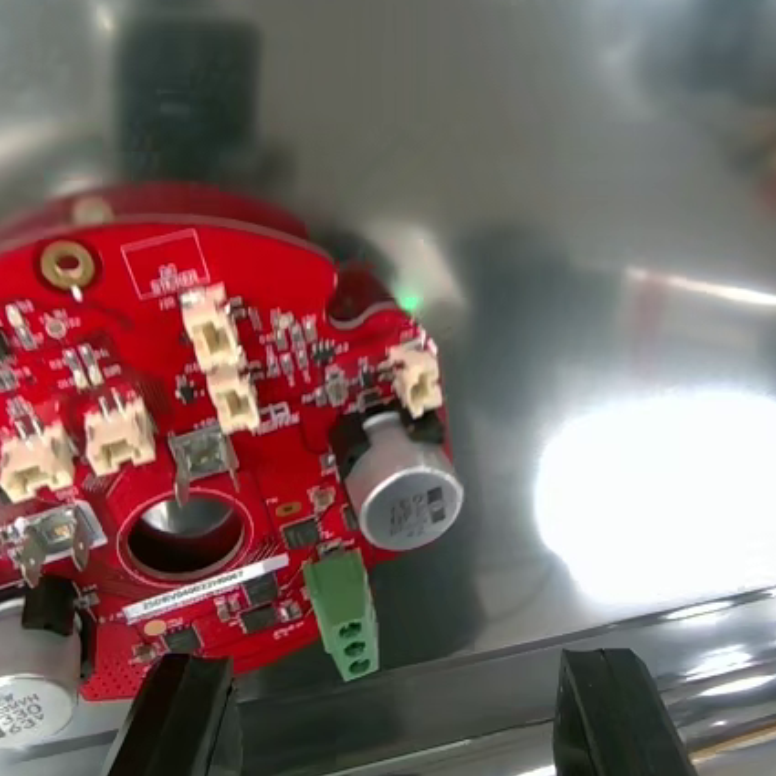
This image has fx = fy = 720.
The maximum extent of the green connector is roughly 0.8 inches.
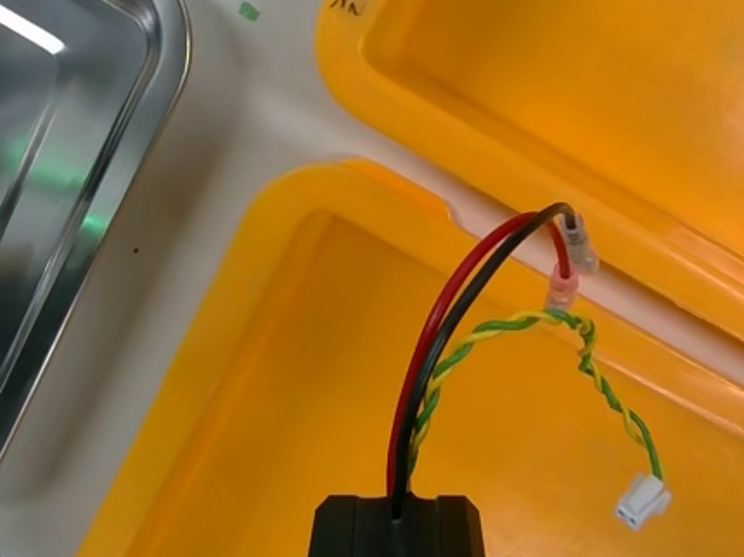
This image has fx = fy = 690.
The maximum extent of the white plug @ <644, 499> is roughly 0.9 inches.
